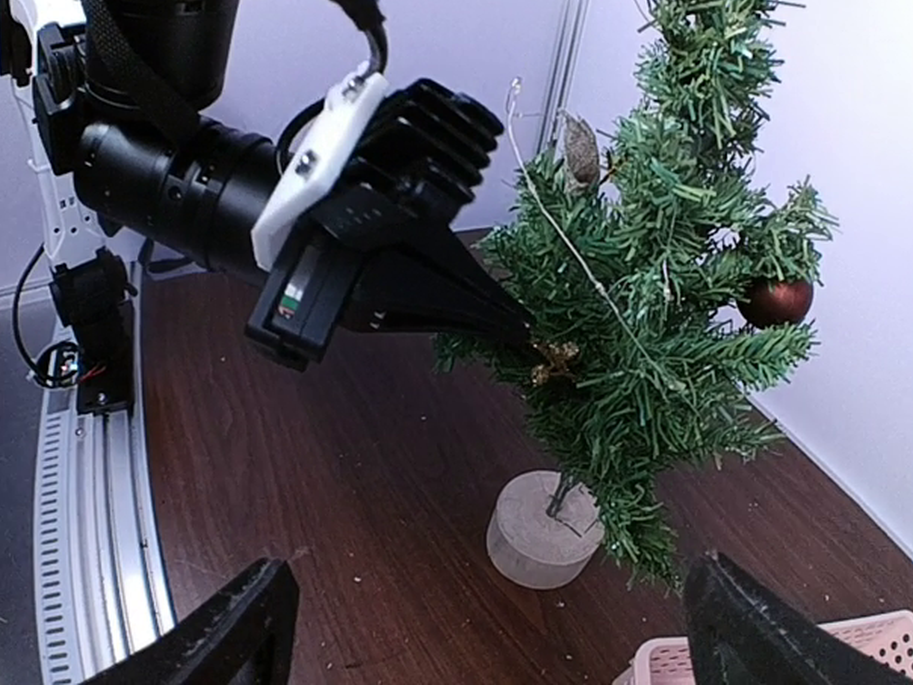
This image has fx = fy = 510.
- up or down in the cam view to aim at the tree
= up
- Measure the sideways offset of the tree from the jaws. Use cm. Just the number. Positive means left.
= -5.9
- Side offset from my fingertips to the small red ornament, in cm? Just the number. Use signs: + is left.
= -13.7
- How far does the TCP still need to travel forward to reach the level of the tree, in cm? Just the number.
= 13.9
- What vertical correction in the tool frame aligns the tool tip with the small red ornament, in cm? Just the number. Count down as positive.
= -0.6
